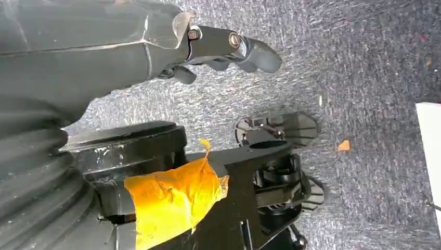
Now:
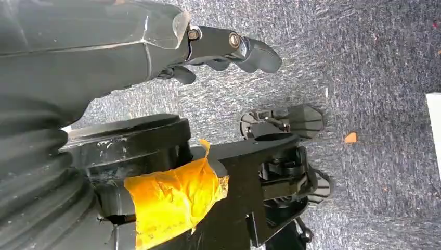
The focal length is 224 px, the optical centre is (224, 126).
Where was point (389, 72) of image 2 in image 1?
[380, 82]
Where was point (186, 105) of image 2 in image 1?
[182, 111]
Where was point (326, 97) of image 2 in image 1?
[320, 105]
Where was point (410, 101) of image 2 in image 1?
[401, 110]
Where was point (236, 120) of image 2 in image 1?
[231, 126]
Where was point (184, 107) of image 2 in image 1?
[180, 113]
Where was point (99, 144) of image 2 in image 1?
[96, 151]
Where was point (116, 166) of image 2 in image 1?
[112, 173]
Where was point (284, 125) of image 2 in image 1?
[279, 132]
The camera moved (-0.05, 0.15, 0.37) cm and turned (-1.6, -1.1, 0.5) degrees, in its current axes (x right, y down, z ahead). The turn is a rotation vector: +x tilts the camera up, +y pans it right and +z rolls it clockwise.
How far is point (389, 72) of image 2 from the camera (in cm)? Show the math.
Match in image 1: (380, 82)
Lens distortion: small
With the camera's turn undone = (380, 82) rotated by (1.6, 1.1, -0.5) degrees = (387, 73)
Parallax in x = 387 − 389 = -2 px, too small to triangulate
Depth ≈ 46.8 cm
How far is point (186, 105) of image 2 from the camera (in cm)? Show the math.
Match in image 1: (182, 111)
Lens distortion: small
With the camera's turn undone = (182, 111) rotated by (1.6, 1.1, -0.5) degrees = (186, 105)
Parallax in x = 186 − 186 = 0 px, too small to triangulate
Depth ≈ 73.6 cm
